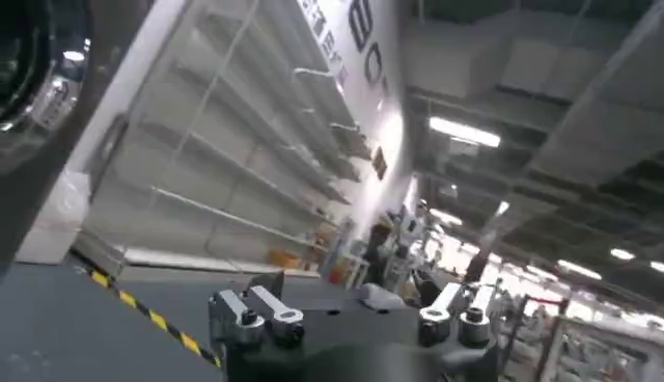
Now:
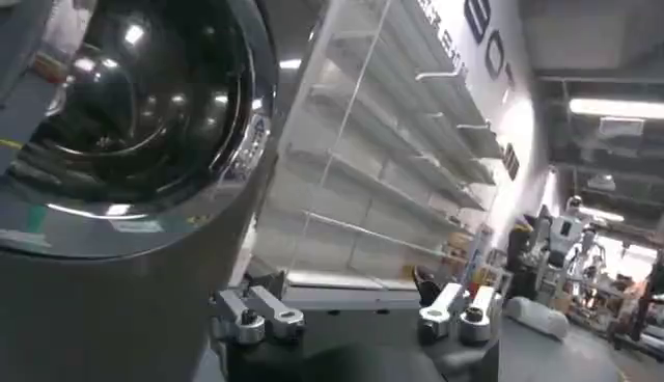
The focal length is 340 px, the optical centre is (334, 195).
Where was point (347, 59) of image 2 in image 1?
[218, 37]
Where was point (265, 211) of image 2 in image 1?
[105, 182]
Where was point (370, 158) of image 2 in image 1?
[238, 142]
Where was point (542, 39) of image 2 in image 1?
[414, 61]
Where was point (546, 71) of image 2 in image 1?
[416, 89]
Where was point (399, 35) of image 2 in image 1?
[277, 26]
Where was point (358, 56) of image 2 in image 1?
[229, 36]
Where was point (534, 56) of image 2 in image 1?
[408, 75]
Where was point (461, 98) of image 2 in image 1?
[333, 98]
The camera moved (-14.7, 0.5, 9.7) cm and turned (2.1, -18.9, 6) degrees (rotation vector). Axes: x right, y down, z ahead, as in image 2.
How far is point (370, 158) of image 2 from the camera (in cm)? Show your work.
Same point in image 1: (238, 142)
Lens distortion: small
With the camera's turn undone = (238, 142) rotated by (-2.1, 18.9, -6) degrees = (348, 161)
Disparity in x = 348 − 370 = -22 px
Pixels from centre = 348 − 334 = 14 px
Depth = (focal length × move right − pixels from centre × move ahead) / disparity = (340 × (-14.7) − 14 × 9.7) / (-22) = (-4998 − 135.8) / (-22) = -5133.8 / (-22) = 233.4 cm
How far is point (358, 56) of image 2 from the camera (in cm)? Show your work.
Same point in image 1: (229, 36)
Lens distortion: small
With the camera's turn undone = (229, 36) rotated by (-2.1, 18.9, -6) degrees = (331, 64)
Disparity in x = 331 − 358 = -27 px
Pixels from centre = 331 − 334 = -3 px
Depth = (focal length × move right − pixels from centre × move ahead) / disparity = (340 × (-14.7) − (-3) × 9.7) / (-27) = (-4998 − (-29.1)) / (-27) = -4968.9 / (-27) = 184.0 cm
